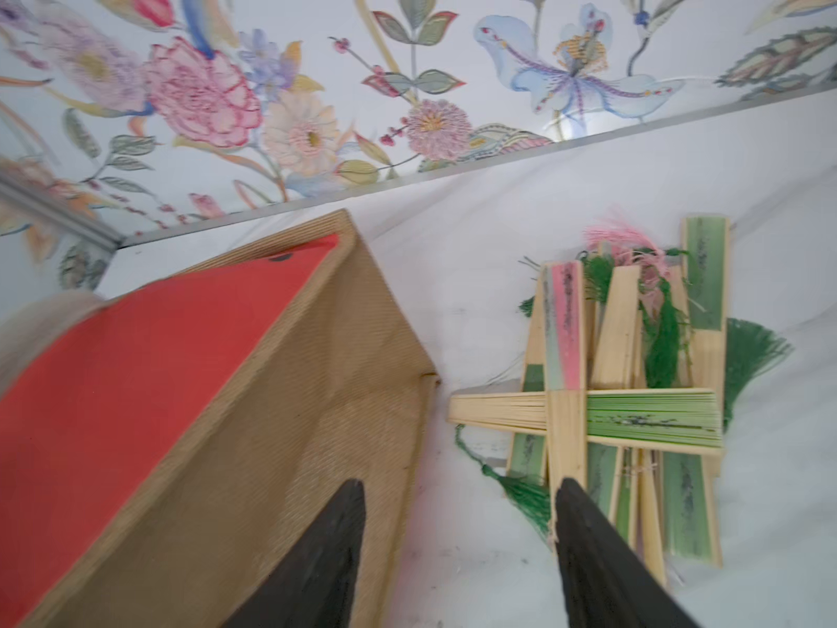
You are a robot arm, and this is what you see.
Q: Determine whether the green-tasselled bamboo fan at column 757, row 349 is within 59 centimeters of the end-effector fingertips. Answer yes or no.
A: yes
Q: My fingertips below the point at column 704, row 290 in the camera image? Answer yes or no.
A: yes
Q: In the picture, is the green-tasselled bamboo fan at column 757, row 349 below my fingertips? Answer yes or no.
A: no
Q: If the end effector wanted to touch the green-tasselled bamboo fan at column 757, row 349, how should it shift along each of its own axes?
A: right 23.7 centimeters, down 6.9 centimeters, forward 17.5 centimeters
